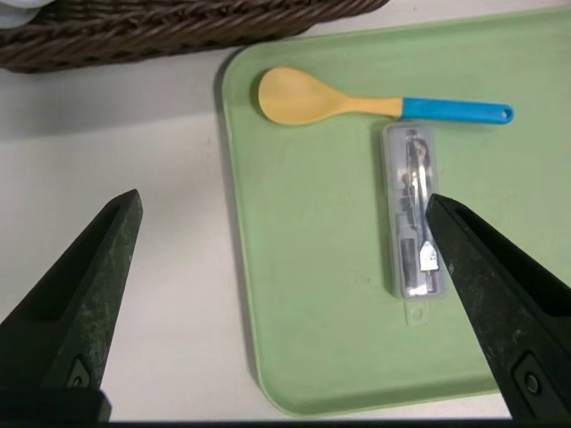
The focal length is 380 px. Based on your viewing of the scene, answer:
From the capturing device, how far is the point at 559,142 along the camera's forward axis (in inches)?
11.80

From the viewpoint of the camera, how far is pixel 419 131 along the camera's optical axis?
284 millimetres

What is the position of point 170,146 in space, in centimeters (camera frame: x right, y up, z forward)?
(-8.5, 5.0, 27.8)

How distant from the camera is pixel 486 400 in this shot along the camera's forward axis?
285 mm

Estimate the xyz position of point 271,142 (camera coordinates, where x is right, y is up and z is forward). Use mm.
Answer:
(-11, 52, 282)

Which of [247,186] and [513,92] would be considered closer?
[247,186]

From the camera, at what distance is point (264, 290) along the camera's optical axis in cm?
27.5

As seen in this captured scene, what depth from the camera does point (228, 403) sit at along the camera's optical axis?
0.269m

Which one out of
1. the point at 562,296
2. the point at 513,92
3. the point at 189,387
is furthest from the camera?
the point at 513,92

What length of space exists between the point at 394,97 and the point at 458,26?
78mm

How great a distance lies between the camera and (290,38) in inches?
10.91

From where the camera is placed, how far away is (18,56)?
0.591 ft

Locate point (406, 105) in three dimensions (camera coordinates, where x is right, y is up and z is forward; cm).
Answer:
(8.4, 7.6, 27.7)

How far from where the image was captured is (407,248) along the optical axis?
0.900ft

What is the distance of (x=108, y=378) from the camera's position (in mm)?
264

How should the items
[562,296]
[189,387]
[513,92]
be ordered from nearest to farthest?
[562,296]
[189,387]
[513,92]

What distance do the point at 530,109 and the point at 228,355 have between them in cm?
28.7

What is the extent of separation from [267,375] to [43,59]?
24.0 centimetres

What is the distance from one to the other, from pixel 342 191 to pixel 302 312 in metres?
0.092

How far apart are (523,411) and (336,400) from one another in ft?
0.699

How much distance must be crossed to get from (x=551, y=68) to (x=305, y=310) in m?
0.258

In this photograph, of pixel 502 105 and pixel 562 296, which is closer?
pixel 562 296
